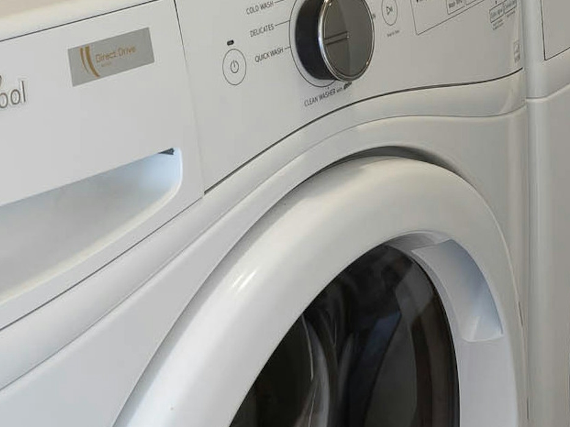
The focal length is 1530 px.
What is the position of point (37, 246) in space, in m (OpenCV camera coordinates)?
(-0.09, 0.01, 0.53)

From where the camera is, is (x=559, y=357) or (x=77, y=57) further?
(x=559, y=357)

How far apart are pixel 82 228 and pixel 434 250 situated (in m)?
0.26

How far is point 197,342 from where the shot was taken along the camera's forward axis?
0.57 m

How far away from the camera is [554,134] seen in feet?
2.80

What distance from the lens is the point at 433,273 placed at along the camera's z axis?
2.50ft

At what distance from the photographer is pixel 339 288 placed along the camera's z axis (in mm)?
759

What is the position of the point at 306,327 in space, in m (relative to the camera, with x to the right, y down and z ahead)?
(0.01, 0.06, 0.76)

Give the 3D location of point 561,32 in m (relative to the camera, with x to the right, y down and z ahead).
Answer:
(0.16, -0.10, 0.86)

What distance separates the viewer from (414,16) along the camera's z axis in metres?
0.71

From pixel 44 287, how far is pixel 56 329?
16 mm

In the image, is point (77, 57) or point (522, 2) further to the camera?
point (522, 2)

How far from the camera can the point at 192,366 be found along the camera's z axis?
564mm

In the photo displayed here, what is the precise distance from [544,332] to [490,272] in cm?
11

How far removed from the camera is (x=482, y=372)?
817 millimetres

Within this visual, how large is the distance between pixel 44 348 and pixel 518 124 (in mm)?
382

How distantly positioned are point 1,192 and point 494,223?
35 centimetres

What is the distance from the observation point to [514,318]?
0.81 meters

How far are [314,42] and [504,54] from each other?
21 cm

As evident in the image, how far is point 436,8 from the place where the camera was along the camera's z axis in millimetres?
730
